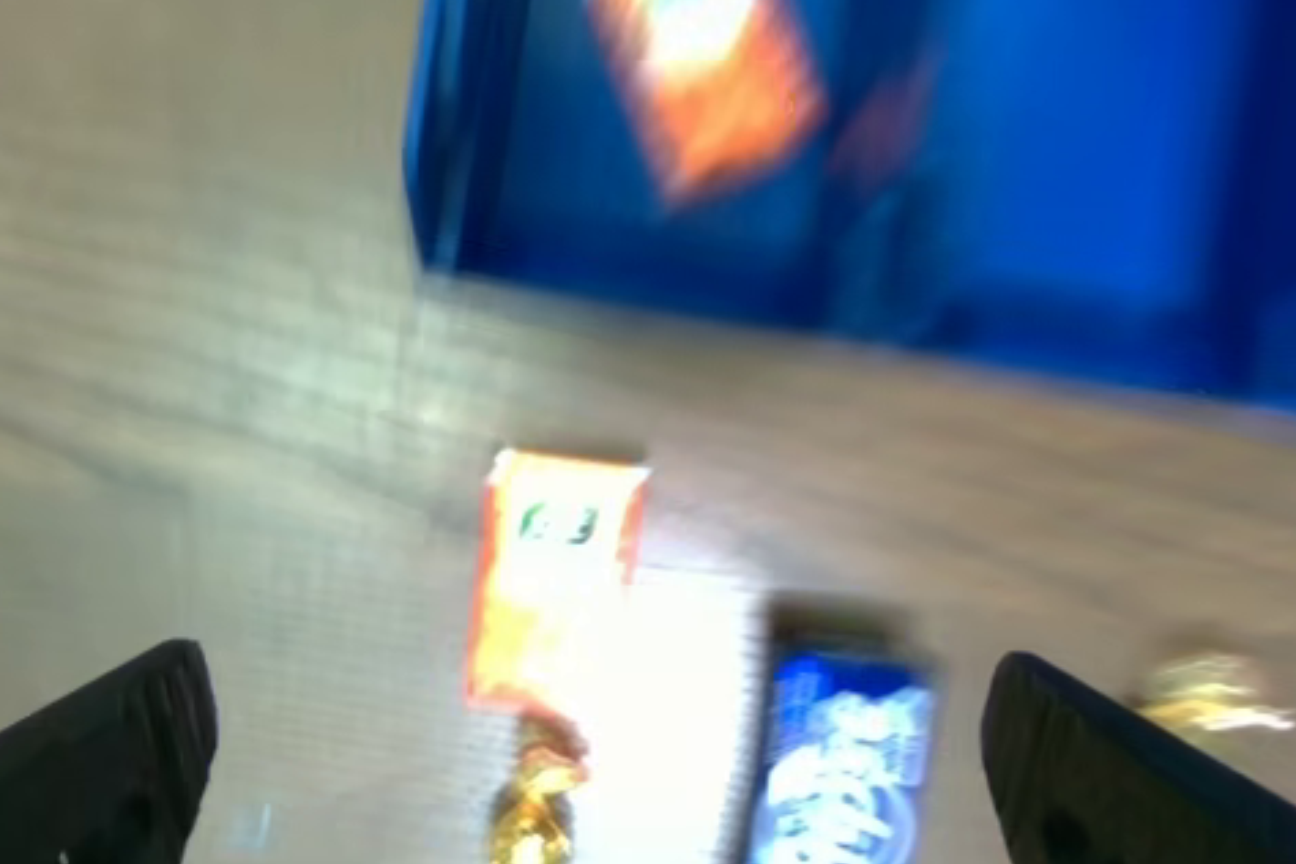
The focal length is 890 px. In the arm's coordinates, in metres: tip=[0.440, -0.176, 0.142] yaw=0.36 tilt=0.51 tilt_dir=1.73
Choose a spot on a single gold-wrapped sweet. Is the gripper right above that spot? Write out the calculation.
Single gold-wrapped sweet: at (534, 802)
Where the gripper would land: (554, 526)
Error right in the picture ≈ -0.004 m
Error up in the picture ≈ -0.078 m
Picture right, in the arm's axes = (cos(yaw), sin(yaw)) = (cos(0.36), sin(0.36)) = (0.936, 0.352)
Picture up, in the arm's axes = (-sin(yaw), cos(yaw)) = (-0.352, 0.936)
Move = error right × picture right + error up × picture up = -0.004 × (0.936, 0.352) + (-0.078) × (-0.352, 0.936) = (0.024, -0.074) m
Goal = tip + move = (0.440, -0.176) + (0.024, -0.074) = (0.464, -0.250) m
Distance to move = √(0.024² + (-0.074)²) = 0.078 m
Lined up (within 0.02 m)? 0.078 ≥ 0.02, so no
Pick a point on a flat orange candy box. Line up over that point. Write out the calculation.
Flat orange candy box: at (553, 570)
Where the gripper would land: (554, 526)
Error right in the picture ≈ 0.000 m
Error up in the picture ≈ -0.012 m
Picture right, in the arm's axes = (cos(yaw), sin(yaw)) = (cos(0.36), sin(0.36)) = (0.936, 0.352)
Picture up, in the arm's axes = (-sin(yaw), cos(yaw)) = (-0.352, 0.936)
Move = error right × picture right + error up × picture up = 0.000 × (0.936, 0.352) + (-0.012) × (-0.352, 0.936) = (0.004, -0.011) m
Goal = tip + move = (0.440, -0.176) + (0.004, -0.011) = (0.444, -0.187) m
Distance to move = √(0.004² + (-0.011)²) = 0.012 m
Lined up before moving (within 0.02 m)? 0.012 < 0.02, so yes
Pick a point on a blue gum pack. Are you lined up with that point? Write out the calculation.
Blue gum pack: at (840, 747)
Where the gripper would land: (554, 526)
Error right in the picture ≈ 0.074 m
Error up in the picture ≈ -0.055 m
Picture right, in the arm's axes = (cos(yaw), sin(yaw)) = (cos(0.36), sin(0.36)) = (0.936, 0.352)
Picture up, in the arm's axes = (-sin(yaw), cos(yaw)) = (-0.352, 0.936)
Move = error right × picture right + error up × picture up = 0.074 × (0.936, 0.352) + (-0.055) × (-0.352, 0.936) = (0.089, -0.025) m
Goal = tip + move = (0.440, -0.176) + (0.089, -0.025) = (0.529, -0.201) m
Distance to move = √(0.089² + (-0.025)²) = 0.092 m
Lined up (within 0.02 m)? 0.092 ≥ 0.02, so no
